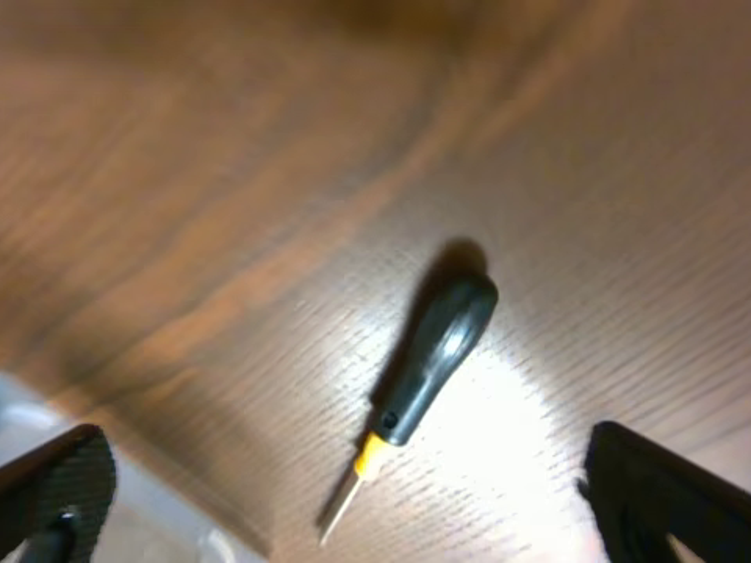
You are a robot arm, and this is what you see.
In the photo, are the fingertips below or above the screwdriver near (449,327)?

The fingertips appear below the screwdriver near (449,327) in the photo.

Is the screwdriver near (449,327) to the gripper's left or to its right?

From what I can see, right.

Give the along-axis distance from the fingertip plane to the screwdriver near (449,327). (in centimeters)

Estimated 8.2cm.

